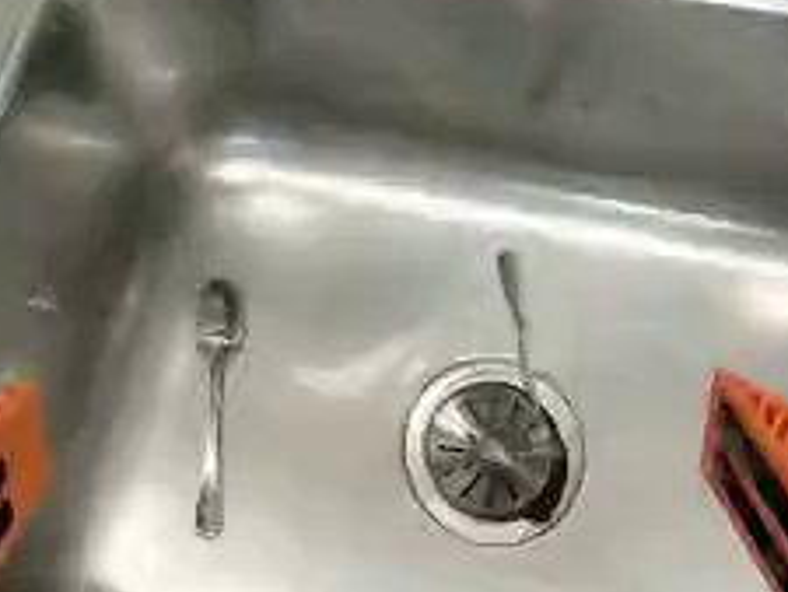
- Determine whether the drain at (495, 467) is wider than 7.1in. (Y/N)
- N.
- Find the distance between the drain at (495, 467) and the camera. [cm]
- 53.9cm.
